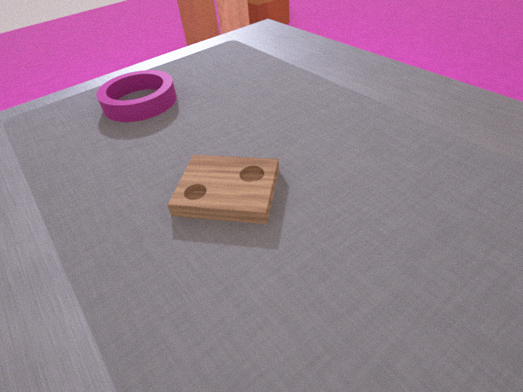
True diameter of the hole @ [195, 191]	0.02 m
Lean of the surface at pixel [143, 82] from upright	0°
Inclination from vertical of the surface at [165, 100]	0°
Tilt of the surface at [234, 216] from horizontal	90°
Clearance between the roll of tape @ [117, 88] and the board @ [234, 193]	0.13 m
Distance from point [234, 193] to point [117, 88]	0.29 m
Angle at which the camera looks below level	44°
